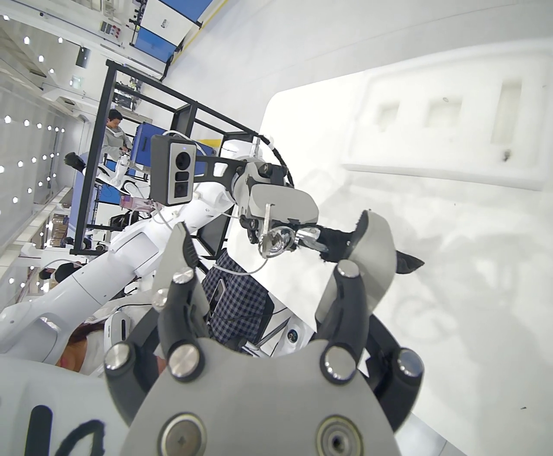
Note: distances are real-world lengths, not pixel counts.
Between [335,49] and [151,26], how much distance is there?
15.164 ft

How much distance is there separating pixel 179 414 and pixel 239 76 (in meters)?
2.58

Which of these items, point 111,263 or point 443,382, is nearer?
point 443,382

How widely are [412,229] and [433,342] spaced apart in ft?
0.60

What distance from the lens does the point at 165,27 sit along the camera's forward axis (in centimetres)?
374.1

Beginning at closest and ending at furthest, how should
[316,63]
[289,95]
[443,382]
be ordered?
[443,382]
[289,95]
[316,63]

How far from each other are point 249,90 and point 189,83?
7.154 feet

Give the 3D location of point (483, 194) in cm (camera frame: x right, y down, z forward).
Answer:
(32.6, -3.9, 28.2)

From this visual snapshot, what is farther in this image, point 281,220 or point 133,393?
point 281,220

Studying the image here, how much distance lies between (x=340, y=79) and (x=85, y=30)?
6.92 meters

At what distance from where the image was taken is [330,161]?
0.50 m

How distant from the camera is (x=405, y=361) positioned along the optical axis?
0.07 m

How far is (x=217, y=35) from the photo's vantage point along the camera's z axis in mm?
2810

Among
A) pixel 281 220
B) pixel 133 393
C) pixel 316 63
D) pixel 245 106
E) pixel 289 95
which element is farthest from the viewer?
pixel 245 106

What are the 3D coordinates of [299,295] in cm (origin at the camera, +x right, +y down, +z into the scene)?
(7.9, 18.7, 51.0)

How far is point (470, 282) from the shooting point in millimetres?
280

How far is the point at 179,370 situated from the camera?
2.16 inches

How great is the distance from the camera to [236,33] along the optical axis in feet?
7.72

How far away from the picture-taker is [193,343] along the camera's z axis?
0.06 m

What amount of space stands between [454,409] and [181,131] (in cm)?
128.0

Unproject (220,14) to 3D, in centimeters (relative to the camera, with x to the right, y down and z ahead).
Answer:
(-66.5, -302.6, 284.7)

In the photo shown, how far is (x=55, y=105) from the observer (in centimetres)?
447.2

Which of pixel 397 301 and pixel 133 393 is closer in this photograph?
pixel 133 393
